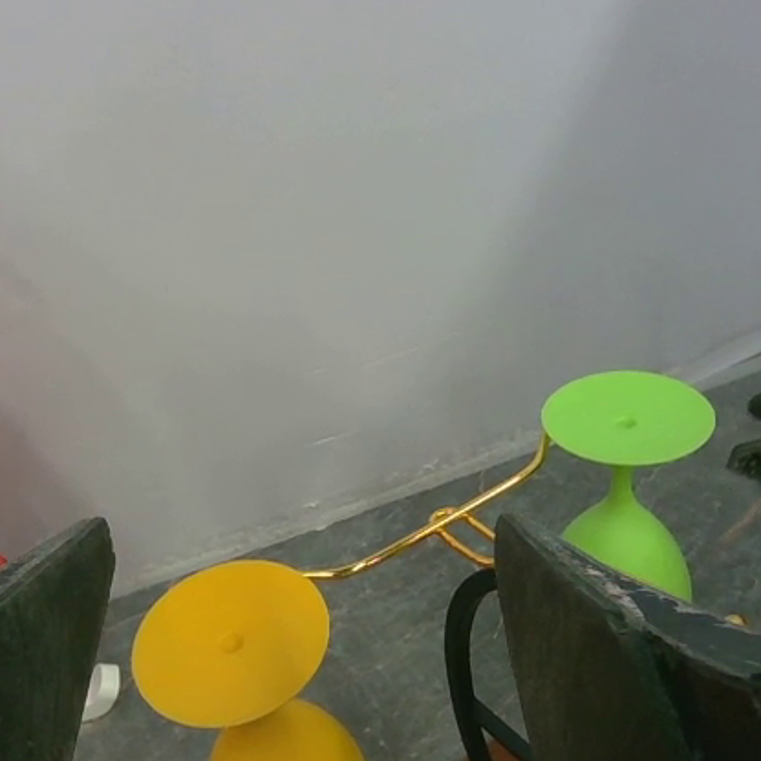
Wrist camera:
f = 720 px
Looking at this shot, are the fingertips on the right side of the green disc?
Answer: no
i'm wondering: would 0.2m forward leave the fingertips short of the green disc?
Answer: no
